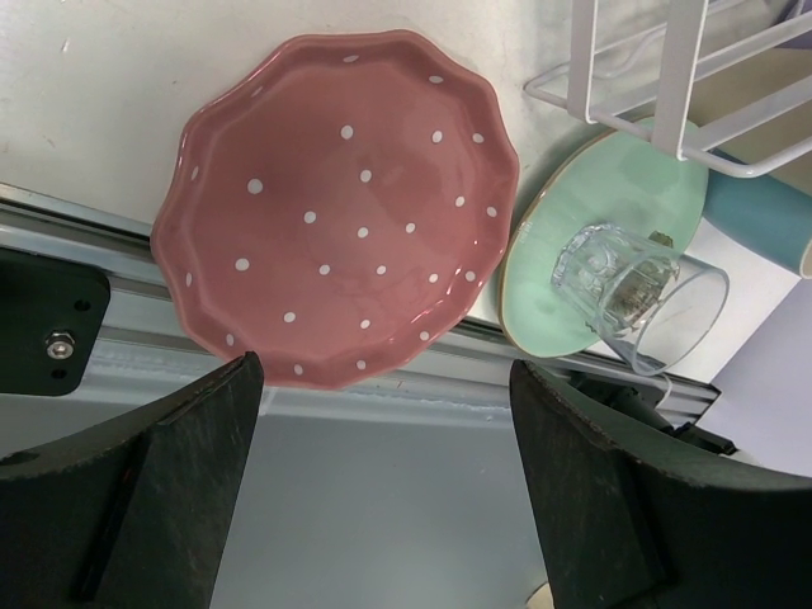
Is the light-blue cup on the left-hand side of the gripper?
Nope

How do I get the light-blue cup @ (759, 212) to the location of the mint-green plate @ (618, 180)? Answer in camera directions: left/right, up/down, forward/back. [cm]
Left by 10.6 cm, up by 2.1 cm, back by 0.7 cm

Which side is the mint-green plate @ (618, 180) on compared to the pink dotted plate @ (334, 221) in the image, right or left?
Right

Say the robot moves its gripper 7.4 cm forward in the direction it's pointing. Would the fingertips end up short of where they'd be level with the pink dotted plate @ (334, 221)?
Yep

